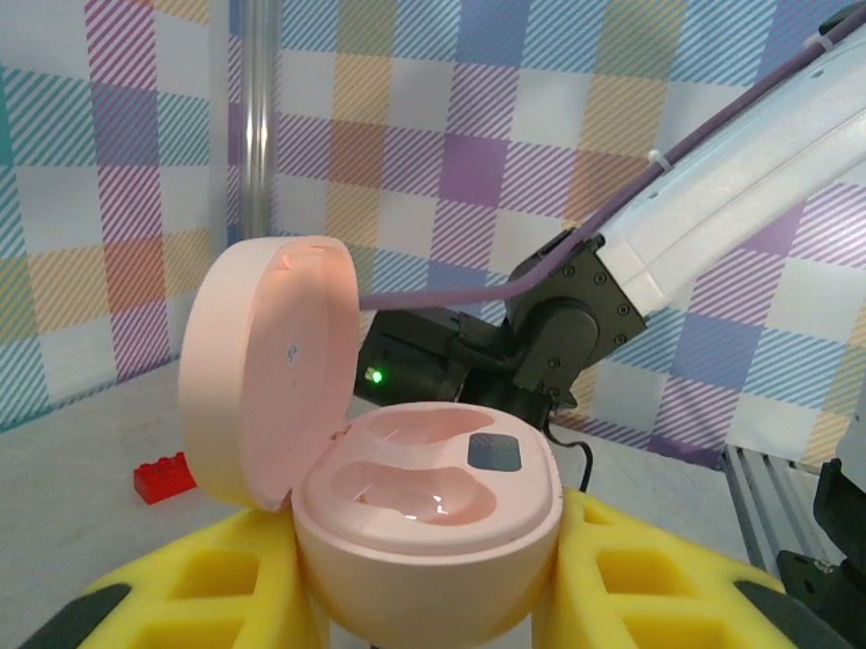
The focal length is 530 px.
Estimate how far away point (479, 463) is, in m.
0.080
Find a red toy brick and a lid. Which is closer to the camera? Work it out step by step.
Red toy brick: pixel (157, 480), depth ≈ 45.9 cm
Lid: pixel (268, 357), depth ≈ 7.3 cm
Depths: 7.3 < 45.9
Answer: lid
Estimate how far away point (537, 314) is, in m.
0.285
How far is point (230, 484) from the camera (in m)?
0.065
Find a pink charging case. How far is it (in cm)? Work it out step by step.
Location: (425, 506)
Endpoints: (198, 297), (527, 613)
Span in pixels = sqrt((527 - 198)^2 + (613 - 297)^2) = 456 px
Physical span ≈ 5.8 cm
Distance = focal length * physical span / span in pixels = 530 * 5.8 / 456 = 6.7 cm
